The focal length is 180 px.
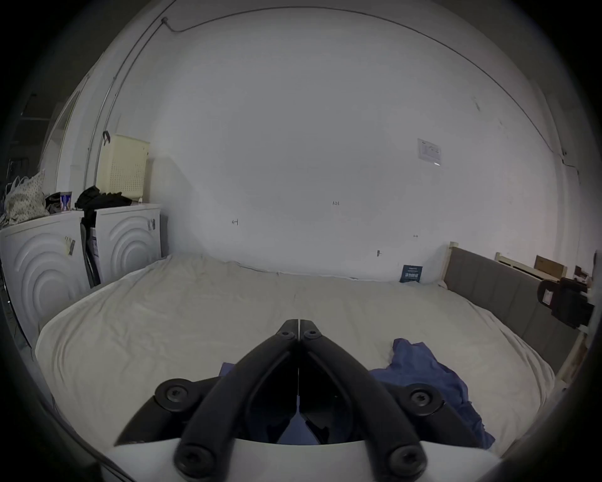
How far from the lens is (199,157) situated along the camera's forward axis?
1.075 metres

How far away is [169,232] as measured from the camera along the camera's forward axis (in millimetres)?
1189

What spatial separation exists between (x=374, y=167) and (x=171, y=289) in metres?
1.310

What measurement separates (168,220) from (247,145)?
2.809 feet

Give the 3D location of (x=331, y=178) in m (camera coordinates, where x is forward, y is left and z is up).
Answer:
(1.067, -0.192, 0.397)

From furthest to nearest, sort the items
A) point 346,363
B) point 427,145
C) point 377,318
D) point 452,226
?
point 452,226 > point 427,145 > point 377,318 > point 346,363

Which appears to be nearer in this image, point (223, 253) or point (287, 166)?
point (287, 166)

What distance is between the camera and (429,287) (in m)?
1.008

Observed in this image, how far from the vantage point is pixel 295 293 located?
0.826 m

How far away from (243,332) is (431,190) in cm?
141.3

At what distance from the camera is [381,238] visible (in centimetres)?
112.0

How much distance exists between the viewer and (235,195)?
1113 millimetres

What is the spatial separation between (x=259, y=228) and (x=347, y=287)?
66.1cm

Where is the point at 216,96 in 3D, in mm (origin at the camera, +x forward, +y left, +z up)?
(977, 653, 1122)

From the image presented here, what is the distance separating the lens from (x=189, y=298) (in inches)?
23.88

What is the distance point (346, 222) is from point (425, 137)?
92.5 cm

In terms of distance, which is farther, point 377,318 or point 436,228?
point 436,228

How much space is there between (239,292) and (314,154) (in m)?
0.909

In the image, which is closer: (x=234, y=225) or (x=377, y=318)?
(x=377, y=318)

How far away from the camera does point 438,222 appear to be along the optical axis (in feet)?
3.523

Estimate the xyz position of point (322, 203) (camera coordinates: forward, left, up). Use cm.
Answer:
(109.8, -13.0, 24.3)

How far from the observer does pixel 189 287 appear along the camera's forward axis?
2.247ft

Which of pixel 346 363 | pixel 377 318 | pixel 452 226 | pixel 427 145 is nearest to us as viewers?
pixel 346 363
